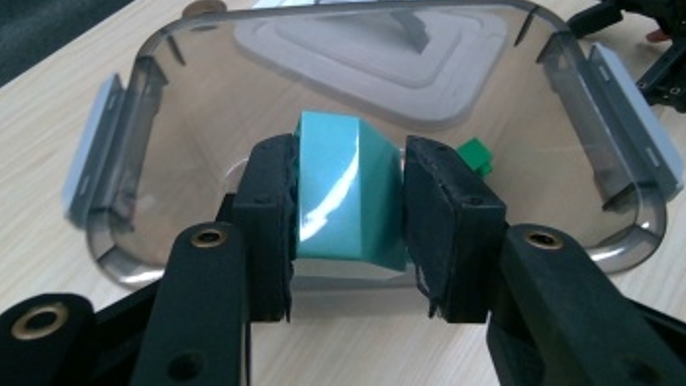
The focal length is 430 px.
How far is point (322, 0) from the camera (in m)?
0.450
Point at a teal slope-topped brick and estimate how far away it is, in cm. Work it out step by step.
Location: (349, 157)
Edges: (351, 275), (353, 118)
Apparent size = √((353 - 351)² + (275 - 118)²) = 157 px
Physical size ≈ 3.5 cm
Depth = focal length × physical size / apparent size = 430 × 3.5 / 157 = 9.6 cm
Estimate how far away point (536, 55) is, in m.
0.248
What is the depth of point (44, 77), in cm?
42.0
